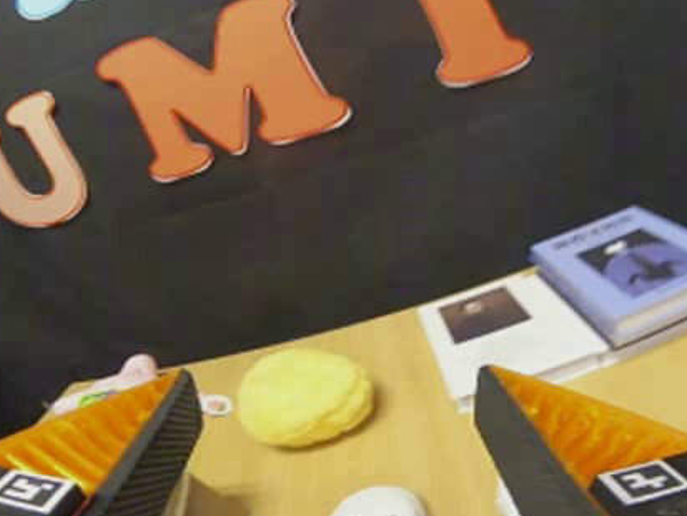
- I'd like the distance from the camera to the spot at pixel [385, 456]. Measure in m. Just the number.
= 0.59
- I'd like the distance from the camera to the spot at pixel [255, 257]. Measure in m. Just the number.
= 0.96
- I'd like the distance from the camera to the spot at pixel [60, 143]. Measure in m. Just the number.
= 0.89
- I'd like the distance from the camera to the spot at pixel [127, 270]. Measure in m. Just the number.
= 0.97
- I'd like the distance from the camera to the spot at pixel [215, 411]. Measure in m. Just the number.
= 0.83
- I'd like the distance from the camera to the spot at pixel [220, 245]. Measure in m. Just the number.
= 0.95
